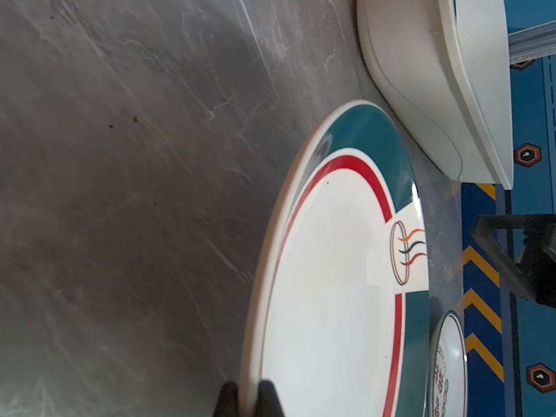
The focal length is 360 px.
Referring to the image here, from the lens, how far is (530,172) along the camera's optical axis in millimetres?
757

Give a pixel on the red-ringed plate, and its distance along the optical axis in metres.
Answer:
(331, 327), 0.168 metres

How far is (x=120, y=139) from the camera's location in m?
0.155

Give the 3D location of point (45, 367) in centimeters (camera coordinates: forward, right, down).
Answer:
(12.8, -8.7, 5.6)

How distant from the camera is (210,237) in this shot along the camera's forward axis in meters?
0.198

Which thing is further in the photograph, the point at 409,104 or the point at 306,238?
the point at 409,104

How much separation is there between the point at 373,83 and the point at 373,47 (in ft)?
0.159

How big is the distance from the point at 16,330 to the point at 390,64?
35.1 centimetres

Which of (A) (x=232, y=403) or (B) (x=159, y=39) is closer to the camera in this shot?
(A) (x=232, y=403)

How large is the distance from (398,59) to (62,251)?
1.061 ft

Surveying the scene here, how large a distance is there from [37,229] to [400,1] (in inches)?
12.93

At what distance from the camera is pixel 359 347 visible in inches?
7.42

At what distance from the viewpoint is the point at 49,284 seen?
0.428ft

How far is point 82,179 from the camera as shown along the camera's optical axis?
0.463ft

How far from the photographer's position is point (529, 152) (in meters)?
0.761

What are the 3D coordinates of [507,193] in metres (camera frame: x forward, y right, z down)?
(0.773, 0.465, -0.030)

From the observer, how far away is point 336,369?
17.1 cm

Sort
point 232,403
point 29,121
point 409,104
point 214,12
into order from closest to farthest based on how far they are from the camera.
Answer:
point 232,403 < point 29,121 < point 214,12 < point 409,104
